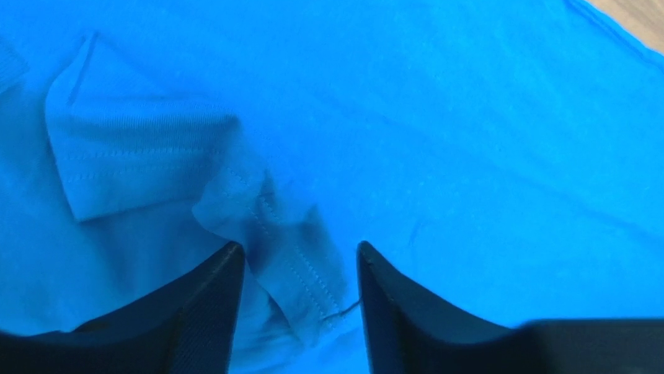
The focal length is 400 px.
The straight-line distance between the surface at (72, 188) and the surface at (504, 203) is 22 cm.
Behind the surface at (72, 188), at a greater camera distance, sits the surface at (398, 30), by 6 cm.
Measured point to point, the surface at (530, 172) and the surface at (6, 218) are 26 cm apart.
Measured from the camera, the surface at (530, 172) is 25 cm away.
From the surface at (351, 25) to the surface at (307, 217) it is 9 cm.
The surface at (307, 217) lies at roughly 19 cm from the camera.
